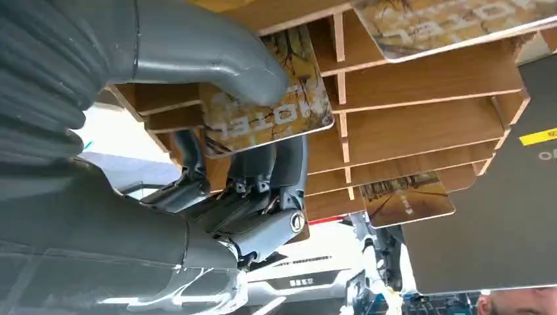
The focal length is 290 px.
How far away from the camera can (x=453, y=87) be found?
13.8 centimetres

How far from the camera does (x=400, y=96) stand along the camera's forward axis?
140 mm

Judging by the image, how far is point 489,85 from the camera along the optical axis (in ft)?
0.45

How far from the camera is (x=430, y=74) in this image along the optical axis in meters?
0.14

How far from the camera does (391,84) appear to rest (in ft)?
0.47

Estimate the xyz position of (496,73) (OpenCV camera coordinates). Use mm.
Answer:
(108, -43, 140)

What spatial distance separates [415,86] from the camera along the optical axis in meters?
0.14

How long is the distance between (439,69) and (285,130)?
0.09 meters

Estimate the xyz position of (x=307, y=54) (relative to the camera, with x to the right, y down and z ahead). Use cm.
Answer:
(1.2, -4.3, 11.7)

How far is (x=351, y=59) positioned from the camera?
0.12 metres

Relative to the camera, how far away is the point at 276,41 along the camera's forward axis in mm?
120

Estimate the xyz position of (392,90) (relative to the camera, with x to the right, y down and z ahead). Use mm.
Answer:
(57, -35, 141)

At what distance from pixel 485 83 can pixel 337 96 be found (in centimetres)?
7.2

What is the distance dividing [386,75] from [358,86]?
0.02 meters

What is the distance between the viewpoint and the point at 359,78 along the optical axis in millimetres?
146
